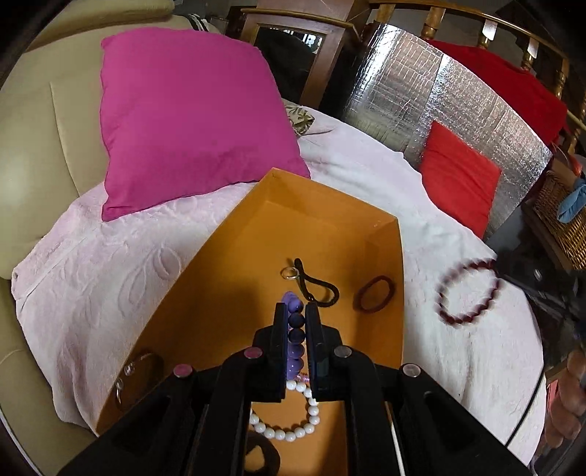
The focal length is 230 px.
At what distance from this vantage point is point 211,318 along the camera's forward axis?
20.4 centimetres

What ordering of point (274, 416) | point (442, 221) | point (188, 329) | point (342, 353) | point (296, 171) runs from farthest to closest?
point (442, 221) > point (296, 171) > point (188, 329) > point (274, 416) > point (342, 353)

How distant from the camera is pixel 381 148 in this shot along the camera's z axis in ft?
1.884

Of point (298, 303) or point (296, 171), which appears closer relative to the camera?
point (298, 303)

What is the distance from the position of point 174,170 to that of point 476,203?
100.4 cm

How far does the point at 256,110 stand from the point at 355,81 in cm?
73.8

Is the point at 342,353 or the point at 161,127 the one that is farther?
the point at 161,127

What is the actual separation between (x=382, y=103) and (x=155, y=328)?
3.525 ft

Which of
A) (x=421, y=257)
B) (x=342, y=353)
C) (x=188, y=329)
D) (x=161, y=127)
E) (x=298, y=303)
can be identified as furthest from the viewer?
(x=421, y=257)

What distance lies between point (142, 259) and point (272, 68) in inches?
34.05

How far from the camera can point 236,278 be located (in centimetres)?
24.5

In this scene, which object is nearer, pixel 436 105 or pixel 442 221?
pixel 442 221

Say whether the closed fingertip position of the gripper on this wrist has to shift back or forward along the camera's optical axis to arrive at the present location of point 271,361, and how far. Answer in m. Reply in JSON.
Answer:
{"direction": "back", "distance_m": 0.053}

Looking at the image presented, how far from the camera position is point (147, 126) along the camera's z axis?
0.708 feet

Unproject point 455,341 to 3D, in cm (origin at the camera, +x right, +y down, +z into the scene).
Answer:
(25.7, 14.2, 26.5)

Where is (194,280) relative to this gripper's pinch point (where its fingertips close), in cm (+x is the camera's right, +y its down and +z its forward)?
(-9.0, -0.8, 6.3)

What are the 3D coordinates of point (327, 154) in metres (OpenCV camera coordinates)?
(0.089, -0.243, 0.525)

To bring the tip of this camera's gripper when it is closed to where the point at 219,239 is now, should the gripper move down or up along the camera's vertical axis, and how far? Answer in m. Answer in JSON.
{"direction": "up", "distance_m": 0.047}

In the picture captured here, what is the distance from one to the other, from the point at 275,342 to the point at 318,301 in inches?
6.50

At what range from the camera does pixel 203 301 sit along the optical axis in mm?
213

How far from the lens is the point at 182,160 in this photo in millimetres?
262

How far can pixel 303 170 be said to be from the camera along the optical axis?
44.7 cm

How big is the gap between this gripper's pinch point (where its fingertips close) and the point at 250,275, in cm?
13.0

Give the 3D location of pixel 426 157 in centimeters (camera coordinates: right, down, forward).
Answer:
(53.9, -37.4, 72.9)

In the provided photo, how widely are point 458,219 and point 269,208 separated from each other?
0.768 m

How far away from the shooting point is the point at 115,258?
21.2 centimetres

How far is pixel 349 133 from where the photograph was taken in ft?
1.820
